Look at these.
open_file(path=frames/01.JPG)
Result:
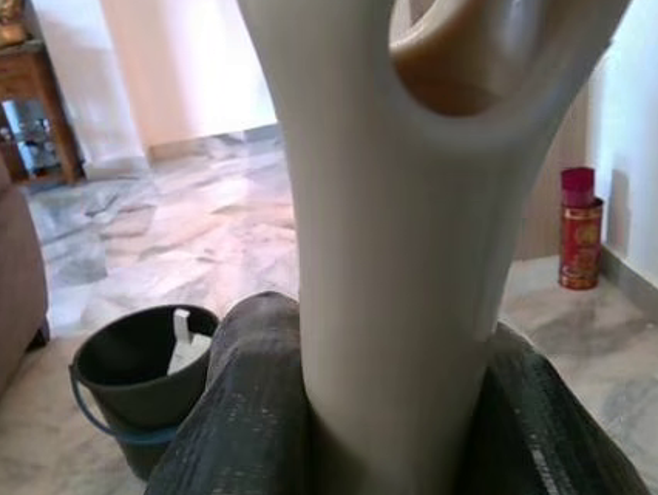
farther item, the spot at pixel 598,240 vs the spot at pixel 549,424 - The spot at pixel 598,240.
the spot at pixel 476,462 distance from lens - 0.068 m.
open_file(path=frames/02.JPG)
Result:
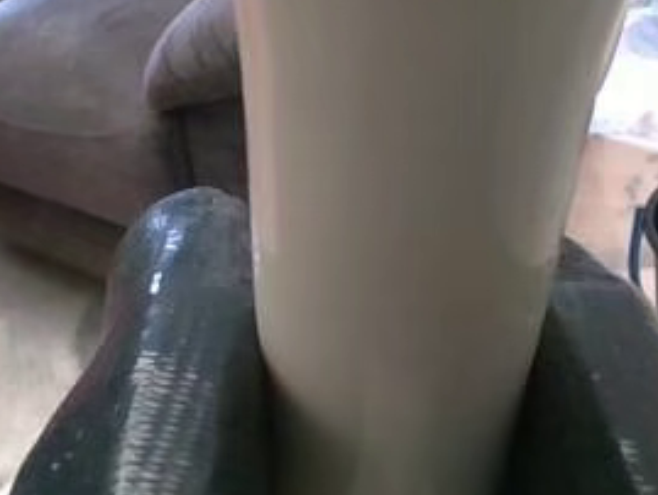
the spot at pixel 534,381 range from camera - 0.067 m.
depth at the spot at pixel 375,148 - 0.060 m.
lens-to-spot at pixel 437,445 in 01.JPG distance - 0.069 m.
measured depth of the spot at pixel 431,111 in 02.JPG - 0.058 m.
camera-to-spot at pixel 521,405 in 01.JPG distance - 0.065 m.
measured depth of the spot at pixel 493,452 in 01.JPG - 0.064 m.
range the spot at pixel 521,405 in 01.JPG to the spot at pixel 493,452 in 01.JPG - 0.006 m.
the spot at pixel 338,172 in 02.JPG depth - 0.062 m.
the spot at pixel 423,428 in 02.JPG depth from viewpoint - 0.071 m.
